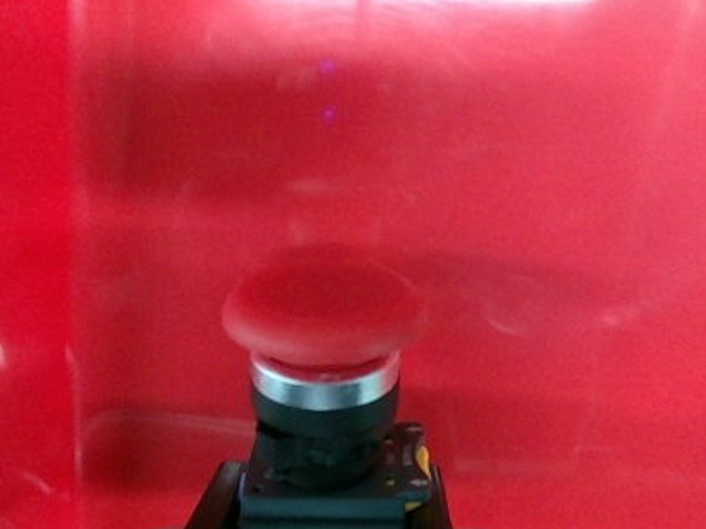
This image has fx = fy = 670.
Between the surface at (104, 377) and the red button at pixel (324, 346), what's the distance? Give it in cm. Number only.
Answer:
8.5
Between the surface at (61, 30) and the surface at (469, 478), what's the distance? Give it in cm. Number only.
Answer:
15.5
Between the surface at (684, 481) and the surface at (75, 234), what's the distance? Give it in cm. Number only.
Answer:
18.2
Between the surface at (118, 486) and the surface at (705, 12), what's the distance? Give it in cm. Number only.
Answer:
19.4
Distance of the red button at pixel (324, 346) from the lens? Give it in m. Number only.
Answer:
0.118
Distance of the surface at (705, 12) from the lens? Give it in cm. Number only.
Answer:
15.3
